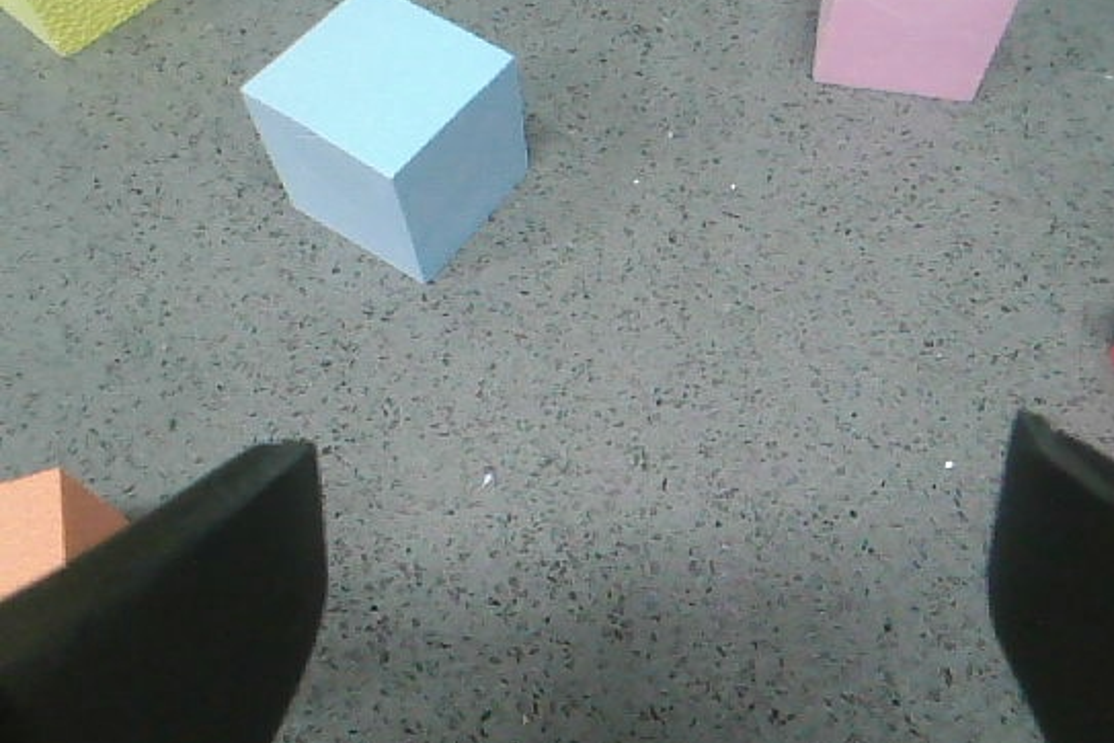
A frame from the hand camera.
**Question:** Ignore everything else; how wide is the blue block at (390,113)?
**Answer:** The true width of the blue block at (390,113) is 8.2 centimetres.

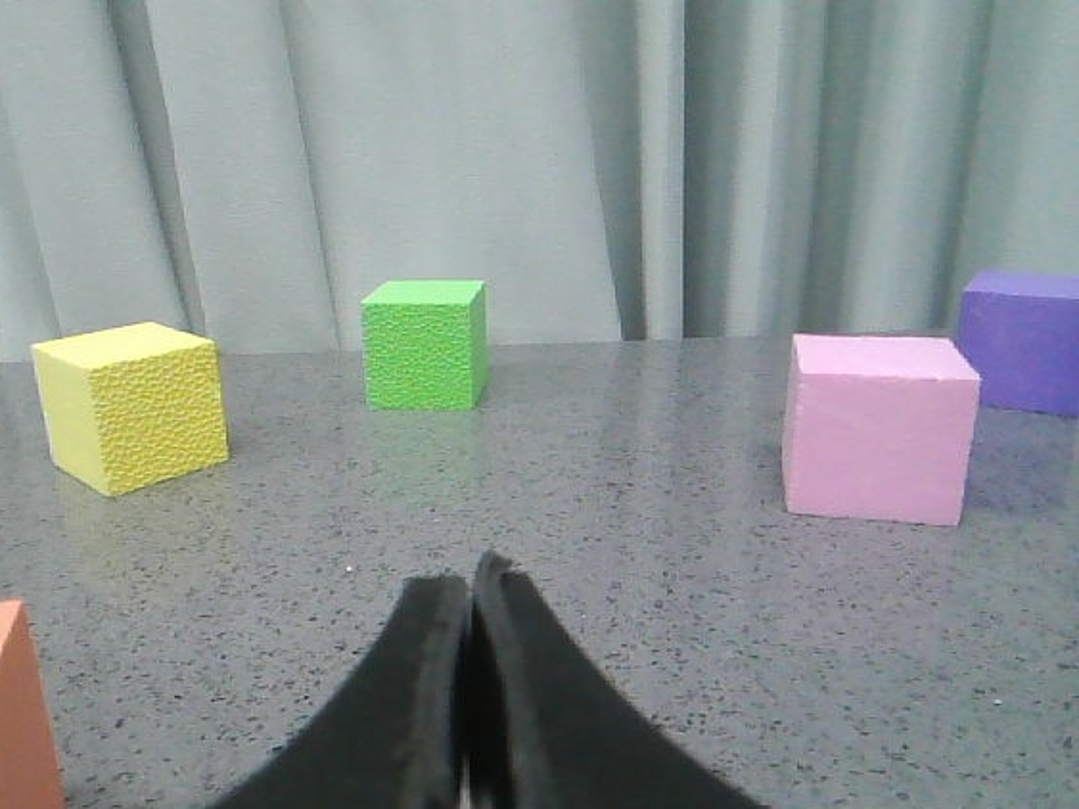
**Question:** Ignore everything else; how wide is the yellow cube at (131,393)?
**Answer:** The true width of the yellow cube at (131,393) is 8.2 centimetres.

